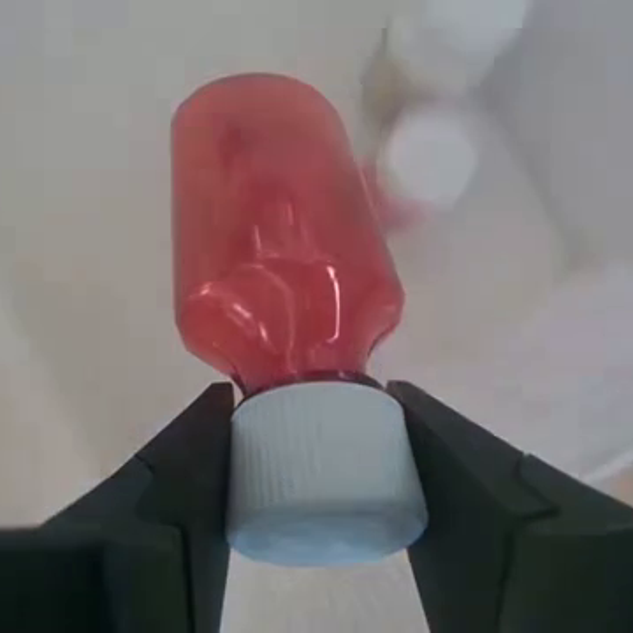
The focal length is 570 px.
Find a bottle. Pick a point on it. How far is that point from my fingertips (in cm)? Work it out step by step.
Where the fingertips would meet: at (296, 413), depth ~ 10.9 cm
Bottle: at (289, 296), depth ~ 9.3 cm
Forward = object depth - fingertip depth = 9.3 - 10.9 = -1.6 cm
Right of the fingertips ~ -0.3 cm
Down from the fingertips ~ -2.2 cm
Total distance = sqrt(forward**2 + right**2 + down**2) = sqrt((-1.6)**2 + (-0.3)**2 + (-2.2)**2) = 2.7 cm
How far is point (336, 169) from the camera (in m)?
0.112
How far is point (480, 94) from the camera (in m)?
0.317
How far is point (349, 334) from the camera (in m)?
0.092
